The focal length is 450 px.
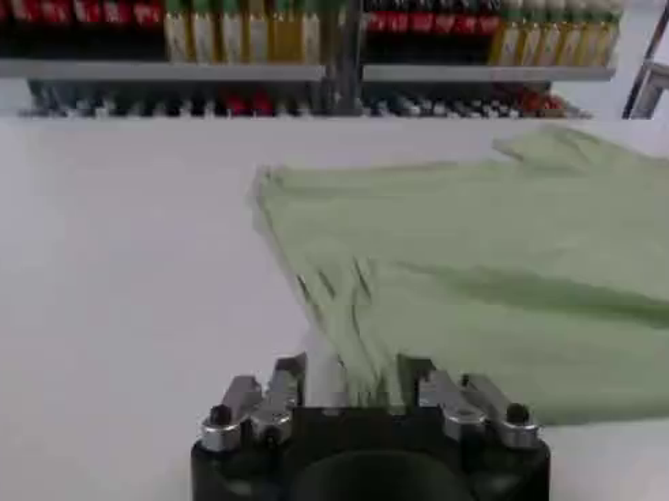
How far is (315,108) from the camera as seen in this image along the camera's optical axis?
1442mm

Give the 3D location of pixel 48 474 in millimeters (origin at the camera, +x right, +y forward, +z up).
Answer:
(-129, 198, -101)

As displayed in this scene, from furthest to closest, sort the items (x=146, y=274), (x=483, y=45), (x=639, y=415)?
(x=483, y=45), (x=146, y=274), (x=639, y=415)

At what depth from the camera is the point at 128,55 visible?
1179 millimetres

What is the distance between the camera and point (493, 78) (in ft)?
4.701

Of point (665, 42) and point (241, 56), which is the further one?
point (665, 42)

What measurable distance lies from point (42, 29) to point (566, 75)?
1.529m

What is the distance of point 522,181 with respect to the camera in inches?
20.06

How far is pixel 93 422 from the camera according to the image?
0.730 ft

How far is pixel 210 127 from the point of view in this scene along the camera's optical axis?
1.989 feet

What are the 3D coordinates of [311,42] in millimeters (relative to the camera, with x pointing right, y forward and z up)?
(-66, 1270, 585)

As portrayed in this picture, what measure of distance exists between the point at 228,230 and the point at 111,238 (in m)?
0.094

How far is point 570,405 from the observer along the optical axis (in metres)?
0.246

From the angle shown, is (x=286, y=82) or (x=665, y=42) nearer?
(x=286, y=82)

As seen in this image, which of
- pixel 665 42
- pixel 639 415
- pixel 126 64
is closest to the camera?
pixel 639 415

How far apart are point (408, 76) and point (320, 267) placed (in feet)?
3.893

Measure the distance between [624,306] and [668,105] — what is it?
266.1 cm

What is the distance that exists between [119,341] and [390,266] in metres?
0.194

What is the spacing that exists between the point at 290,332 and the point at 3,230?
265 mm

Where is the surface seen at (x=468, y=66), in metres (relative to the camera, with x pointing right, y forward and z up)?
(0.409, 1.388, 0.567)

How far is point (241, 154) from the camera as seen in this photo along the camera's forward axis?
1.759ft

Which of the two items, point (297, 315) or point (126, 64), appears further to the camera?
point (126, 64)

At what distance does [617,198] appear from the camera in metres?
0.496
